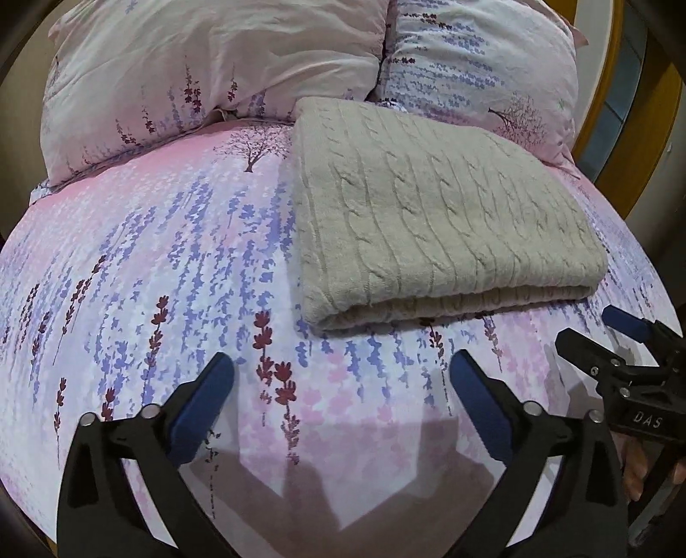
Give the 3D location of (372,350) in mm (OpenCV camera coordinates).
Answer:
(14, 34, 122)

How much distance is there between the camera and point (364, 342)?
124mm

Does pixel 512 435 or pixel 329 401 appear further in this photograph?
pixel 329 401

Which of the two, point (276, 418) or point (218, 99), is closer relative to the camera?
point (276, 418)

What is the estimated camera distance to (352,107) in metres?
0.17

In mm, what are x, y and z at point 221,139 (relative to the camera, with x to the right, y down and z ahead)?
(-134, -156, 244)

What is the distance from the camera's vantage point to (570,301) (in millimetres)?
155

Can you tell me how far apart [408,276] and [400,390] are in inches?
2.04

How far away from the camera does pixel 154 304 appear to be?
0.12m

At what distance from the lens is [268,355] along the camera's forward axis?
4.48 inches

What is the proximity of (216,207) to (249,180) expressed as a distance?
0.126ft

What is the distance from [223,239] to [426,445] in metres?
0.16

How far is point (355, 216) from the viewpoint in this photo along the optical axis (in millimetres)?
122

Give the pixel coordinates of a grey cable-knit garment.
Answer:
(437, 215)

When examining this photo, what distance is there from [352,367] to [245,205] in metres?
0.13

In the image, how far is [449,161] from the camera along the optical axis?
0.469 feet

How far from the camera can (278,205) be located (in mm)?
177

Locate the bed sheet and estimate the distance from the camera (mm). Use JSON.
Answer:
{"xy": [150, 266], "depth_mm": 141}

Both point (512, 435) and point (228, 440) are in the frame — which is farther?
point (228, 440)
